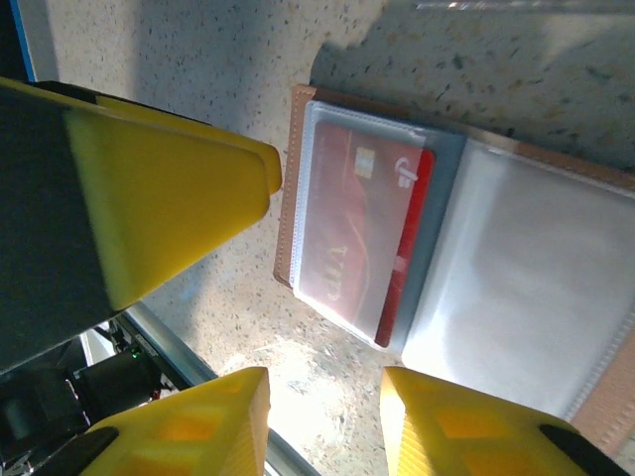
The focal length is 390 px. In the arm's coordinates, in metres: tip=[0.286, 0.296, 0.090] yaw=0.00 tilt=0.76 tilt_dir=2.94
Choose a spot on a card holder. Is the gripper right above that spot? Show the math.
Card holder: at (516, 258)
Spot straight below the gripper: (451, 293)
Offset right in the picture ≈ 0.021 m
Offset up in the picture ≈ 0.019 m
Picture right, in the arm's axes = (cos(yaw), sin(yaw)) = (cos(0.00), sin(0.00)) = (1.000, 0.000)
Picture up, in the arm's axes = (-sin(yaw), cos(yaw)) = (0.000, 1.000)
Move = offset right × picture right + offset up × picture up = 0.021 × (1.000, 0.000) + 0.019 × (0.000, 1.000) = (0.021, 0.019) m
Target = tip + move = (0.286, 0.296) + (0.021, 0.019) = (0.307, 0.315) m
Length of the move = √(0.021² + 0.019²) = 0.028 m
Lined up (within 0.02 m)? 0.028 ≥ 0.02, so no
